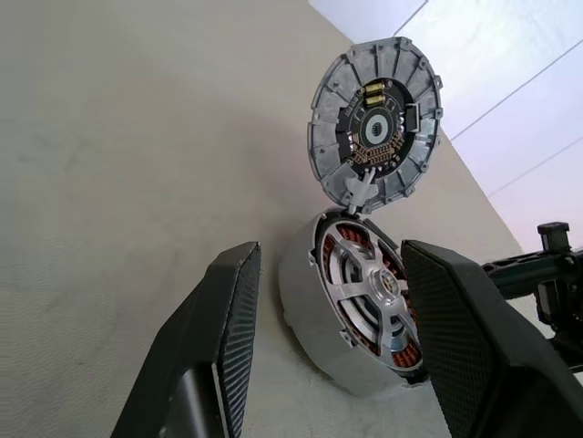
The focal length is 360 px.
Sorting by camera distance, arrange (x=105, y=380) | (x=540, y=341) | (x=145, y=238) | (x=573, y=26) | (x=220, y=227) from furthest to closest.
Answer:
1. (x=573, y=26)
2. (x=220, y=227)
3. (x=145, y=238)
4. (x=105, y=380)
5. (x=540, y=341)

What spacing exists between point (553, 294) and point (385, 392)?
0.366 feet

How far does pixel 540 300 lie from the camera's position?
0.198 m

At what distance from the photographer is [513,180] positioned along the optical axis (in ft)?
3.309

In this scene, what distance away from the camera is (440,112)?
206mm

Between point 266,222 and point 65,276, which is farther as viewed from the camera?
point 266,222

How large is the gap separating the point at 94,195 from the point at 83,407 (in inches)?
2.94

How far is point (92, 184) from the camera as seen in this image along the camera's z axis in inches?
5.41

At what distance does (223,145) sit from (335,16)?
22.27 inches

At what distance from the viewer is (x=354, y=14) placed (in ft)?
2.149

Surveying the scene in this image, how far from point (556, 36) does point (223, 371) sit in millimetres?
1033

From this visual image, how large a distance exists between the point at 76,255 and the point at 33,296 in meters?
0.019

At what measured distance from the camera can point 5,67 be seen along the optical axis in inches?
5.54

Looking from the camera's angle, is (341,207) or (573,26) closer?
(341,207)

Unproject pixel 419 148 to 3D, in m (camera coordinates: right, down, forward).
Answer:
(0.075, -0.043, 0.210)

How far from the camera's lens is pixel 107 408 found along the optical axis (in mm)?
99

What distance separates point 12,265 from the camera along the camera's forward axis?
0.103 metres

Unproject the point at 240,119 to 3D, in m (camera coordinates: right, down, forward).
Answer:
(-0.035, -0.070, 0.242)

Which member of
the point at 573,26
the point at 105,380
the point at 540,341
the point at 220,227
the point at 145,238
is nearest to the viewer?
the point at 540,341

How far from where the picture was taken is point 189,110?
0.681 feet

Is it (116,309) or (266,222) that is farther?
(266,222)

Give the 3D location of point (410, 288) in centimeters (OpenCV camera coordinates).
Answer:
(3.4, 1.9, 10.2)

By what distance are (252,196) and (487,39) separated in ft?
2.638
